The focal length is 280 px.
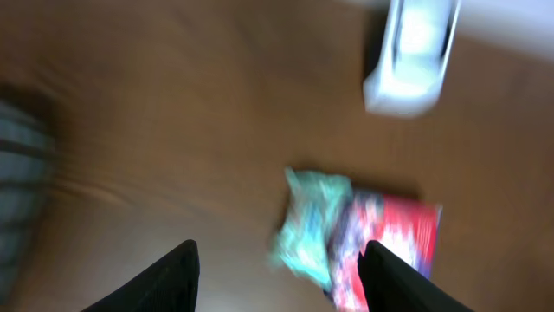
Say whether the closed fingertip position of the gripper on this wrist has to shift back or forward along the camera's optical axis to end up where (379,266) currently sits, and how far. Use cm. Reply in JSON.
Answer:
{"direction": "back", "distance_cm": 2.0}

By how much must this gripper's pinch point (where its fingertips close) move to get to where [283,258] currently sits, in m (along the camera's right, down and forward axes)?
(0.006, 0.085, 0.232)

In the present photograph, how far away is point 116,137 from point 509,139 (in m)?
0.559

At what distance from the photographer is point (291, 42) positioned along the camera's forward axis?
1.245 feet

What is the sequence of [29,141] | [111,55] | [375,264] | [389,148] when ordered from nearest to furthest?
[375,264] < [29,141] < [111,55] < [389,148]

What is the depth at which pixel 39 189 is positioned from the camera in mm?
311

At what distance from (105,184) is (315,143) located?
26.0 centimetres

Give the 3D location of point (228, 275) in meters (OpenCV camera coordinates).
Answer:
(-0.062, 0.143, 0.340)

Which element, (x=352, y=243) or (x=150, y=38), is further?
(x=150, y=38)

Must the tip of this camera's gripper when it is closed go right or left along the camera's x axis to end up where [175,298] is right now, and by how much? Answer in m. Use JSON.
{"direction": "left", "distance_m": 0.029}

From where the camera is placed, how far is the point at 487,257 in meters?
0.407

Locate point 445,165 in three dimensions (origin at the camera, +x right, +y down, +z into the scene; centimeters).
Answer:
(24.2, 1.2, 40.7)

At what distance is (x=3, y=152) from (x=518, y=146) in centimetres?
64.7

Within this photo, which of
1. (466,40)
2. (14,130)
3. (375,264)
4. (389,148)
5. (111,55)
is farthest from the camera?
(466,40)

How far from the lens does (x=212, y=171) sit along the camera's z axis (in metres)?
0.347

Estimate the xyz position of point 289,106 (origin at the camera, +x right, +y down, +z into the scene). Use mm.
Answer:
(13, -67, 372)

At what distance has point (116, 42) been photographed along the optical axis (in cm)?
33.9

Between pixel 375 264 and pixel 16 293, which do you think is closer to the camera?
pixel 375 264

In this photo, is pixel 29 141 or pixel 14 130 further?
pixel 29 141

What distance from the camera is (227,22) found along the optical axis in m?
0.366

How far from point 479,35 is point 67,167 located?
1.987 ft

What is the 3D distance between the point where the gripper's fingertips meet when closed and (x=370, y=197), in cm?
26.0

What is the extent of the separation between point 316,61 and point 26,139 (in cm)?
34.3

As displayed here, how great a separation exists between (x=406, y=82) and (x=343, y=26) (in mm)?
128

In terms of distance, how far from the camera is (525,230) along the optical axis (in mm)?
423

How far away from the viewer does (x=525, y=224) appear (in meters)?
0.424

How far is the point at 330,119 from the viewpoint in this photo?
1.248 ft
